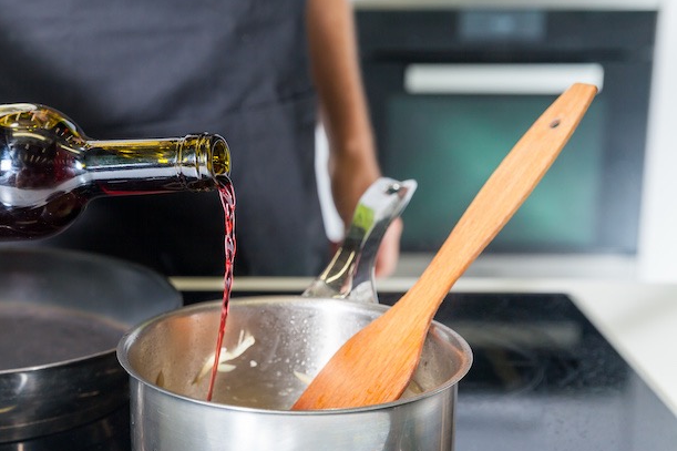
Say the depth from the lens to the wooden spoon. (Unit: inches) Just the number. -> 33.6
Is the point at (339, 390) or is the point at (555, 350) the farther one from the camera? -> point at (555, 350)
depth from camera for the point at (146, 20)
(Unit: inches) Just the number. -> 48.1
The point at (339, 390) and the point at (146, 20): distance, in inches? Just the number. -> 17.6
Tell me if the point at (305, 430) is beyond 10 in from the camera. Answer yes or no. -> yes
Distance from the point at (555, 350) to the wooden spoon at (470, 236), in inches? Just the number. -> 8.8
